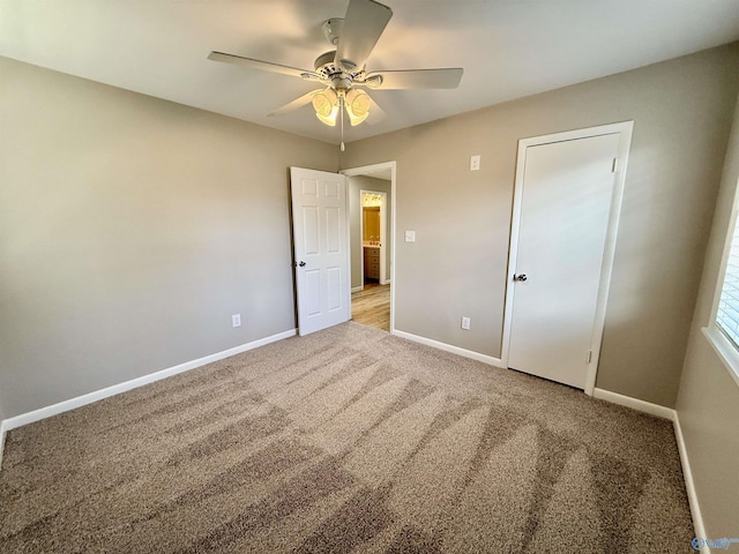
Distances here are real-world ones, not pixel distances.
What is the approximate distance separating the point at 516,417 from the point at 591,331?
35.8 inches

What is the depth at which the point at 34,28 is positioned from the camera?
58.7 inches

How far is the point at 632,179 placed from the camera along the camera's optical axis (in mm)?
1956

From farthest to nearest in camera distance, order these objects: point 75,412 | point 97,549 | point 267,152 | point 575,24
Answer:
1. point 267,152
2. point 75,412
3. point 575,24
4. point 97,549

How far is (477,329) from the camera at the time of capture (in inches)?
112

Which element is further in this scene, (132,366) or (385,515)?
(132,366)

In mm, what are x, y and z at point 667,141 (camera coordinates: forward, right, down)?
(1832, 1892, -860)

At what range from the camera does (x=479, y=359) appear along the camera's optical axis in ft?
9.34

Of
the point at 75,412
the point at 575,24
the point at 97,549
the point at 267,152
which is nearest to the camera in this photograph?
the point at 97,549

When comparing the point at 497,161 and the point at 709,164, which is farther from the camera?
the point at 497,161

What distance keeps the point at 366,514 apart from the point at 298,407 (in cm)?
94

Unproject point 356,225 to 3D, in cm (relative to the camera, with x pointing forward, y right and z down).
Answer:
(562, -26, -100)

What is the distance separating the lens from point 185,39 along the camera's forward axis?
1606 mm

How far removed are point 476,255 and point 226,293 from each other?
248 centimetres

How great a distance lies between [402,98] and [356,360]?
2.34m

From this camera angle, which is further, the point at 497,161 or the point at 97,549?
the point at 497,161

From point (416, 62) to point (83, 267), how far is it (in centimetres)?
270

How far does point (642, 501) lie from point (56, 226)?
378cm

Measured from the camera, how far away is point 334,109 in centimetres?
171

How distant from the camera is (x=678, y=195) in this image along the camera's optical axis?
1830 millimetres

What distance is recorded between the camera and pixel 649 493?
4.70 ft

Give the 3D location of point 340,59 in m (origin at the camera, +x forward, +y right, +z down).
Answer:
(1.34, -0.14, -1.01)

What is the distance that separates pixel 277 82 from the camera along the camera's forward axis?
2.07 metres
